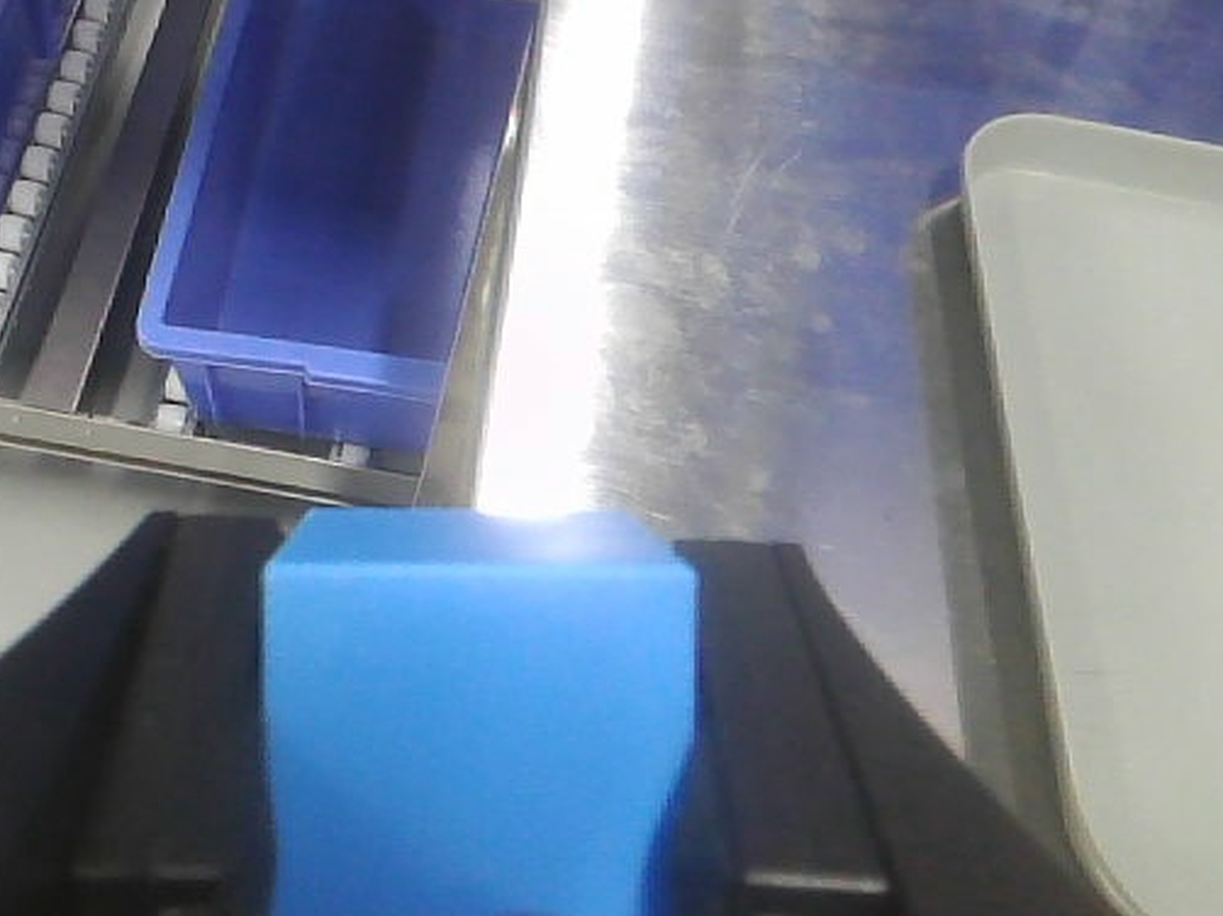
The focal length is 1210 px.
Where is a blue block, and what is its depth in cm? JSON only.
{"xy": [478, 678], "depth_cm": 9.0}
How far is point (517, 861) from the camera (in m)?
0.090
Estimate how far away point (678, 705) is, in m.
0.091
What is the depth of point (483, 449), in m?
0.311
